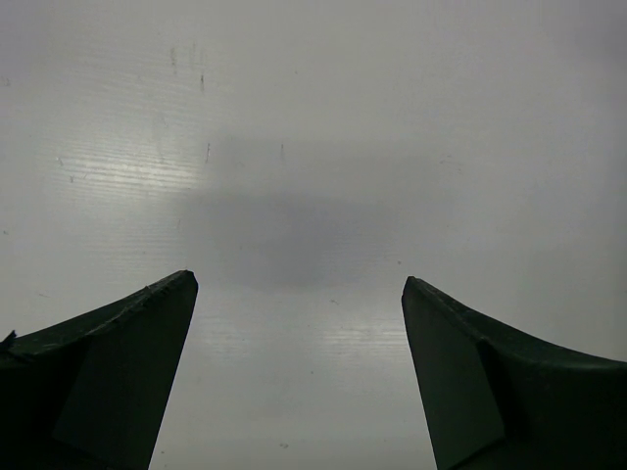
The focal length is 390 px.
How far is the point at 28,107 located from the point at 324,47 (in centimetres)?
24.0

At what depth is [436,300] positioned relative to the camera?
113 millimetres

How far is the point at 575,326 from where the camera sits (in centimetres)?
46.3

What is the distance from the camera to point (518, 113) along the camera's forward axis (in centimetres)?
39.3

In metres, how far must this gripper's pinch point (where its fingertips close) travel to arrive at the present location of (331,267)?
0.22

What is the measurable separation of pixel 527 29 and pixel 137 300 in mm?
438

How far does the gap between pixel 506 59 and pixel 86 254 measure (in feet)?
1.41

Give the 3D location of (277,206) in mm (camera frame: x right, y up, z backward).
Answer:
(-32, 29, -348)

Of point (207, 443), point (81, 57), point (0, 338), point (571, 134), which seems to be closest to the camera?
point (81, 57)

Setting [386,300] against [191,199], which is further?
[386,300]

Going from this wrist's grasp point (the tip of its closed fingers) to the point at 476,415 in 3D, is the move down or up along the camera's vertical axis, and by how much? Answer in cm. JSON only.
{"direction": "down", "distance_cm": 2.2}

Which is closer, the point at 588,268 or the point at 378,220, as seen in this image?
the point at 378,220

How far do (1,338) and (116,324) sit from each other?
1.012 ft

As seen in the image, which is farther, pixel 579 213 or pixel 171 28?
pixel 579 213

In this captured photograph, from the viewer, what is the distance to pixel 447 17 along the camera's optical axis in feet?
1.17

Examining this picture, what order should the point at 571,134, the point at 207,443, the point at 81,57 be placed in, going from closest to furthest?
the point at 81,57 → the point at 207,443 → the point at 571,134

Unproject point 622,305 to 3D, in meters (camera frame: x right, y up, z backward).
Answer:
(0.387, -0.083, -0.476)

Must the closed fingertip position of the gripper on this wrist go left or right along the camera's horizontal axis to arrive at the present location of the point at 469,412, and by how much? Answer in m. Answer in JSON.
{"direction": "right", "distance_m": 0.041}

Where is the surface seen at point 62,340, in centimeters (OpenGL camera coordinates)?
(-5.3, -2.2, -8.1)

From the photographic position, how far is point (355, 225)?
1.212ft

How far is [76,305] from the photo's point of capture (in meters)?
0.32

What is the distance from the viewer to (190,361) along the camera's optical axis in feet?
1.16

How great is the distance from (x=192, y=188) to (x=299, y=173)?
9.4cm

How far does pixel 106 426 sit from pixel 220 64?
296 mm

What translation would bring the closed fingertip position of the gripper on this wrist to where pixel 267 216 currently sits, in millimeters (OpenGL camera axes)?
(-35, 36, -198)

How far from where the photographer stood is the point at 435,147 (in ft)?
1.23

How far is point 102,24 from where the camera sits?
0.29m
